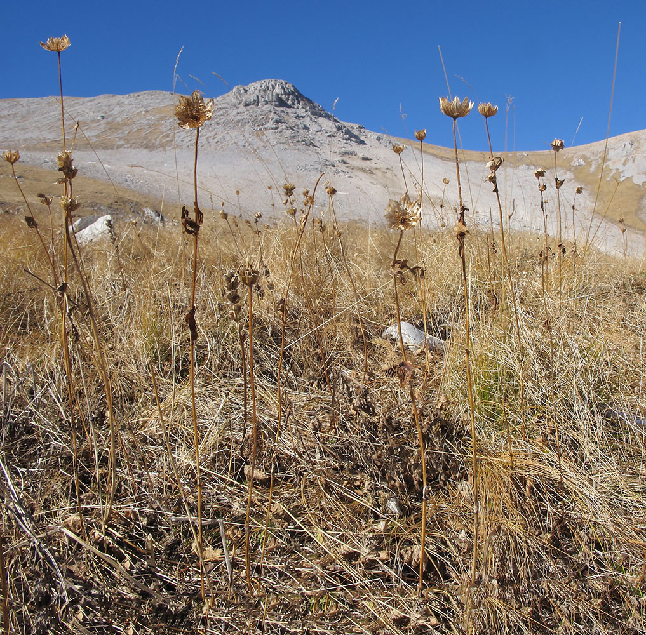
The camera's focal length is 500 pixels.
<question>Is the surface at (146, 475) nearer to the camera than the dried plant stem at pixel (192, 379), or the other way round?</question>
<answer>The dried plant stem at pixel (192, 379).</answer>
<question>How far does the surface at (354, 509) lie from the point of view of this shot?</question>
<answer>0.680 m.</answer>
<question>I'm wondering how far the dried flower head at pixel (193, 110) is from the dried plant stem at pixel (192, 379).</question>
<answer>0.275 m.</answer>
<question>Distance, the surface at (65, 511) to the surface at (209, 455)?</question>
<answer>0.197 m.</answer>
